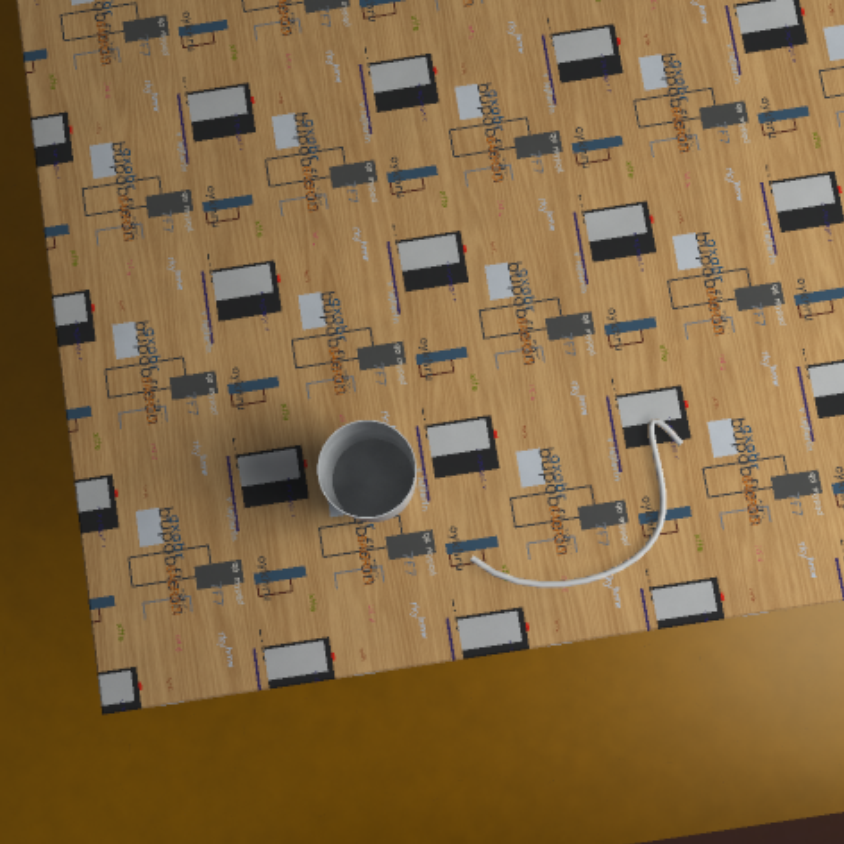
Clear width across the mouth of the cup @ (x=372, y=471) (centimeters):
8
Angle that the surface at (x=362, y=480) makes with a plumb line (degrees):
90
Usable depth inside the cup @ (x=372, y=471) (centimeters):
10
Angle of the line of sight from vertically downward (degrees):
7
